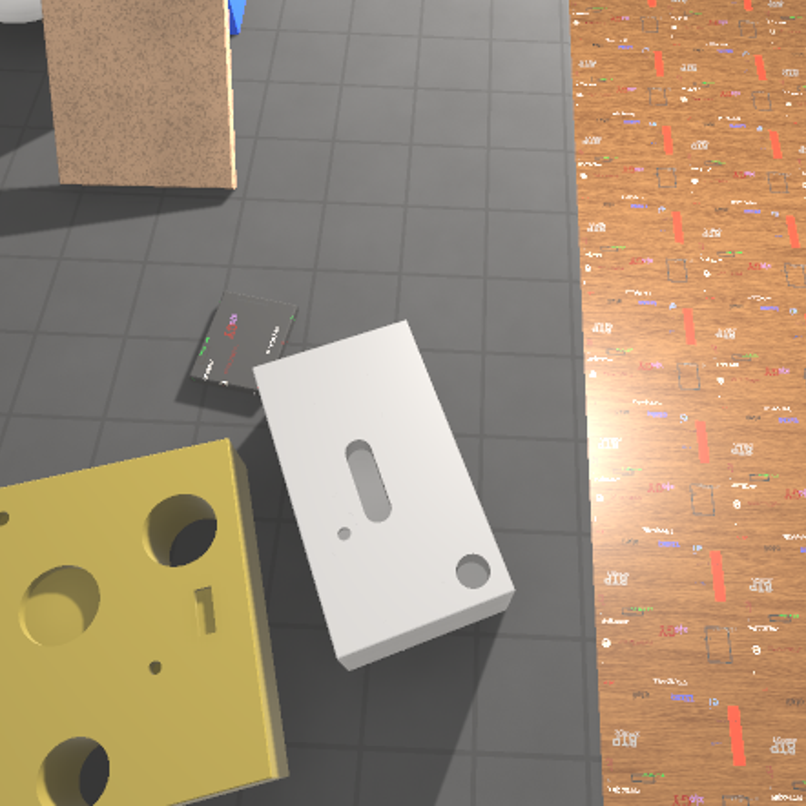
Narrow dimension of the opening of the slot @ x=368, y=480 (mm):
12
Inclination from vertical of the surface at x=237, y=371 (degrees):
90
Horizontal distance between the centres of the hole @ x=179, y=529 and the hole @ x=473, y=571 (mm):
133
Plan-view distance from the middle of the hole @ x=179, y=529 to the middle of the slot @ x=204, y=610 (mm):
39
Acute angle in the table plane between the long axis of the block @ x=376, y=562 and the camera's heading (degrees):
15
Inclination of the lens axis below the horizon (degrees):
66
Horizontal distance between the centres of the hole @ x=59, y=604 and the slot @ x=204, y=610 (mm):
63
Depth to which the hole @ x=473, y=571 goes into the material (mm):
17
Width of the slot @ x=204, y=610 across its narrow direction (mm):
8
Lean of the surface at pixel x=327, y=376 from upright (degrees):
90
